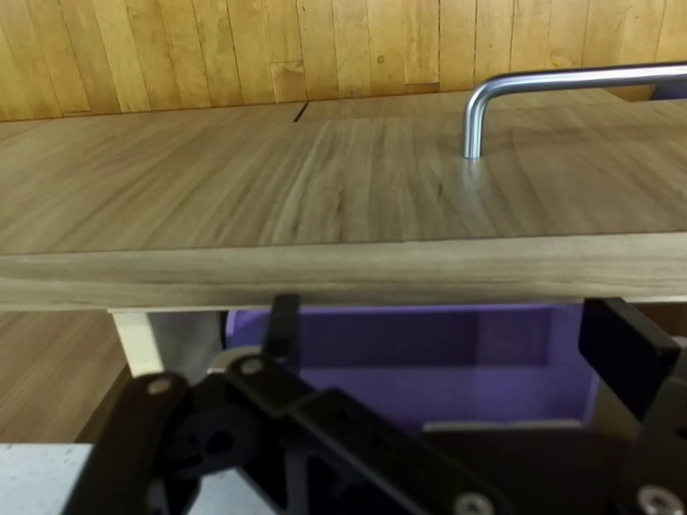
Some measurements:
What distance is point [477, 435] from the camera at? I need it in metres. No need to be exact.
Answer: I'd estimate 0.10 metres.
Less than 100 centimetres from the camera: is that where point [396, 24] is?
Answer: Yes
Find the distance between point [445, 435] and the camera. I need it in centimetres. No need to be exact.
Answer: Estimated at 9 centimetres.
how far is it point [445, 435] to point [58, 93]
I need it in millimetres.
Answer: About 988 millimetres, straight-line.
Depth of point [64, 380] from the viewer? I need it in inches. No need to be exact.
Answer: It's about 10 inches away.
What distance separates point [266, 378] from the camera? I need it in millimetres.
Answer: I'd say 112 millimetres.
